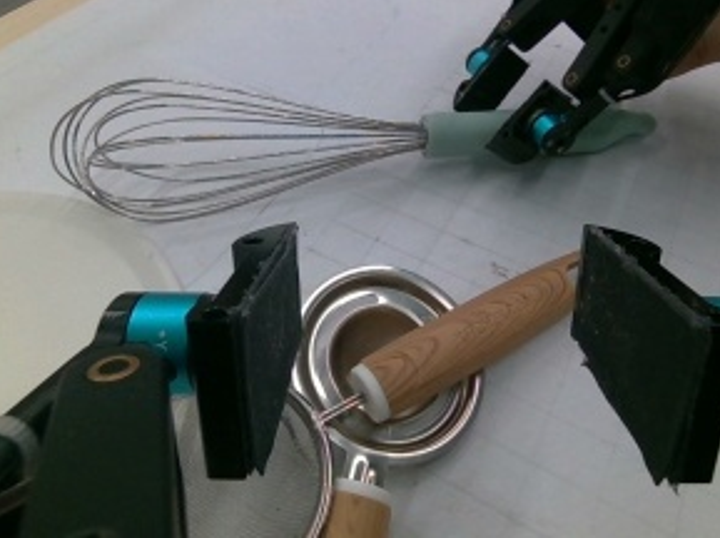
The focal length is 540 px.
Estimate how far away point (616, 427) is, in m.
0.192
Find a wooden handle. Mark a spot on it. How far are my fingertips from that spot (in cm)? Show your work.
Where the fingertips would meet: pixel (436, 268), depth ≈ 11.2 cm
Wooden handle: pixel (364, 509), depth ≈ 15.5 cm
Forward = object depth - fingertip depth = 15.5 - 11.2 = 4.3 cm
Right of the fingertips ≈ -1.6 cm
Down from the fingertips ≈ 7.2 cm
Straight-line distance = sqrt(forward^2 + right^2 + down^2) = sqrt(4.3^2 + (-1.6)^2 + 7.2^2) = 8.5 cm
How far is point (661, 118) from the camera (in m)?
0.305
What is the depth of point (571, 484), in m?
0.180
